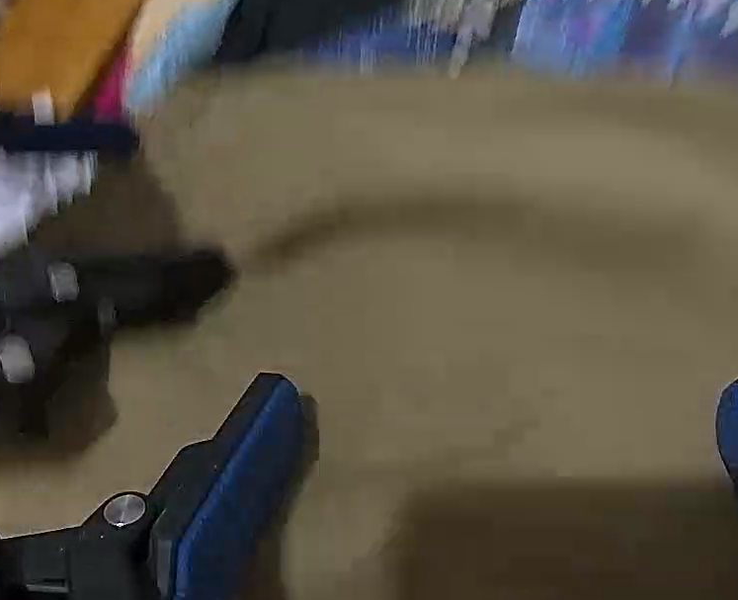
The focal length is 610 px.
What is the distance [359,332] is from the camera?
0.13m

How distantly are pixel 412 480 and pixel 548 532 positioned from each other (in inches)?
1.05

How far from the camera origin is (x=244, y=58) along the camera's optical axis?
35.9 centimetres

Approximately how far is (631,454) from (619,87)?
0.09m

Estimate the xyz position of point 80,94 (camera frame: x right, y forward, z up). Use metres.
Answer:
(-0.268, 0.485, 0.171)

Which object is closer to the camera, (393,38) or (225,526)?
(225,526)

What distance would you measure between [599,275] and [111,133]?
0.16 metres

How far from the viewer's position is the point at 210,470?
0.282 feet

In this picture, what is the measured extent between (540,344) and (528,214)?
3.0cm

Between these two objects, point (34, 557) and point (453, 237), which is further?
point (453, 237)

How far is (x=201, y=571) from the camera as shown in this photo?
0.237 feet

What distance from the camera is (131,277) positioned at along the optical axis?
0.423ft

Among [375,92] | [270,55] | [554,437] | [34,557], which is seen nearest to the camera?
[34,557]

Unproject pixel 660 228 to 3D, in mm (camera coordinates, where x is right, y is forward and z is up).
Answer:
(61, 118, 14)

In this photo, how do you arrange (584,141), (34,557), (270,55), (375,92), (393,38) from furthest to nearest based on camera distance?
(270,55)
(393,38)
(375,92)
(584,141)
(34,557)

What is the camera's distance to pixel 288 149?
0.531 ft

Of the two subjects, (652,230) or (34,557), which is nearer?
(34,557)

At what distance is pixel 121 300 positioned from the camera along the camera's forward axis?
127mm

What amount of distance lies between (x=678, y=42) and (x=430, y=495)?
155mm

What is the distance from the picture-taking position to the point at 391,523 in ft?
0.35

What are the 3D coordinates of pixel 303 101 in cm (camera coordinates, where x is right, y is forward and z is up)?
(-2.0, 16.9, 5.6)

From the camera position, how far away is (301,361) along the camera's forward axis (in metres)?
0.13
